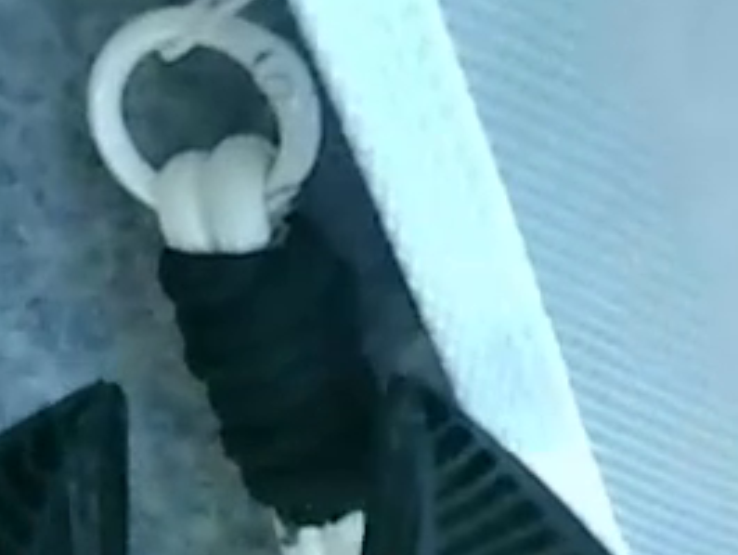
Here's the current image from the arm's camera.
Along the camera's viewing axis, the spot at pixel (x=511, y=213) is 0.130 meters out.
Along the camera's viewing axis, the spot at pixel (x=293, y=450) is 0.124 meters out.
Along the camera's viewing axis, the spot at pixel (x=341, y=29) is 0.119 meters out.
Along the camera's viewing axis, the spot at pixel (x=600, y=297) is 0.137 meters out.
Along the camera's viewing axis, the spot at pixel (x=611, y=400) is 0.142 meters out.
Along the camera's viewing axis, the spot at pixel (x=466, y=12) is 0.124 meters out.
